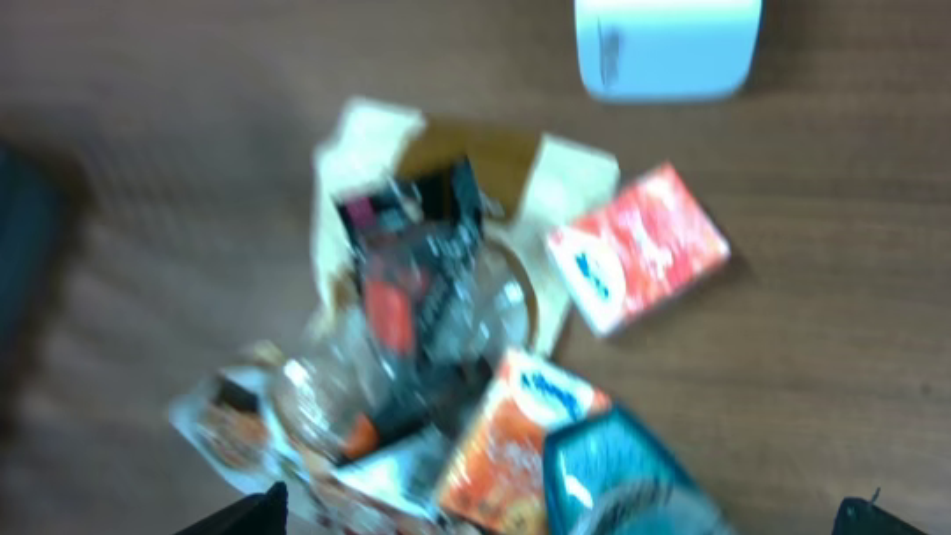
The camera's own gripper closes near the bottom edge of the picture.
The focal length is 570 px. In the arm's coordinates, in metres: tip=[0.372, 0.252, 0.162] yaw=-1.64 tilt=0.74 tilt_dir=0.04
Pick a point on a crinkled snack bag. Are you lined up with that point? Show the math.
Crinkled snack bag: at (540, 398)
Where the gripper would land if lowered straight down: (557, 524)
Gap right in the image ≈ -0.022 m
Gap up in the image ≈ 0.045 m
Image right, in the arm's axes = (cos(yaw), sin(yaw)) = (cos(-1.64), sin(-1.64)) = (-0.069, -0.998)
Image up, in the arm's axes = (-sin(yaw), cos(yaw)) = (0.998, -0.069)
Move = gap right · image right + gap up · image up = -0.022 · (-0.069, -0.998) + 0.045 · (0.998, -0.069) = (0.046, 0.019) m
Goal = tip + move = (0.372, 0.252) + (0.046, 0.019) = (0.418, 0.271) m
Distance to move = √(0.046² + 0.019²) = 0.050 m
Lined up (within 0.02 m)? 0.050 ≥ 0.02, so no
